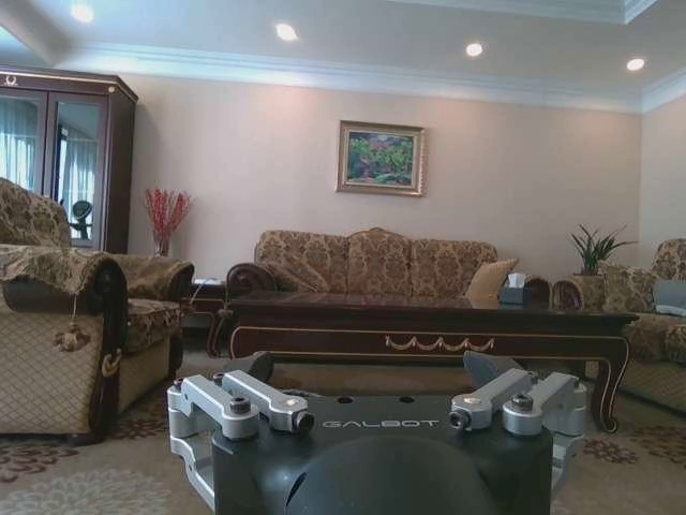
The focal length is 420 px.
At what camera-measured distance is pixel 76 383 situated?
144.5 cm

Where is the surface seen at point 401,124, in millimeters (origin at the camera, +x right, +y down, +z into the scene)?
(535, -1293, 3951)

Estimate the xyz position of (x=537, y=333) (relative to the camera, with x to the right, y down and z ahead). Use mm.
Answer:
(814, 292, 1777)

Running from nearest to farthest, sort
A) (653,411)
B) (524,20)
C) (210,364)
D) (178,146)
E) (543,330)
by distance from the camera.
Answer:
(543,330) → (653,411) → (210,364) → (524,20) → (178,146)

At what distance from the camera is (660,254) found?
284.3 cm

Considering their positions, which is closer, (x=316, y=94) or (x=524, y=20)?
(x=524, y=20)

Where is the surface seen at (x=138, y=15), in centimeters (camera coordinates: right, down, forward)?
(-159.2, -192.6, 326.5)

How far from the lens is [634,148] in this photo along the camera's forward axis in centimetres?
419.2

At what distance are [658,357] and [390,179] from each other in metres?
2.49

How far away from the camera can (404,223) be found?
12.936ft

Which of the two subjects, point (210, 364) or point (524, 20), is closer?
point (210, 364)

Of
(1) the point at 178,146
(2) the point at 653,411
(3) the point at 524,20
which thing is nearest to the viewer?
(2) the point at 653,411

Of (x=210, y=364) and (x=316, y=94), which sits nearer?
(x=210, y=364)

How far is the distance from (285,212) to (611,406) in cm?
284.8

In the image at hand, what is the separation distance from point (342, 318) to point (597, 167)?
368.8cm

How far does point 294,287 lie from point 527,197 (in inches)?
98.22

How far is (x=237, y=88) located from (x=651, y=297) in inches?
141.31

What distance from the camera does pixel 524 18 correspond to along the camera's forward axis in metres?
3.09

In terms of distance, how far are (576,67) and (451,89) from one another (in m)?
1.09

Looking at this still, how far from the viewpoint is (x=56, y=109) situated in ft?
10.75

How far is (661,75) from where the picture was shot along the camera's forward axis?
12.646ft

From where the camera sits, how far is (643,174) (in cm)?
416.2

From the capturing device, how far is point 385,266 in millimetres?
3584
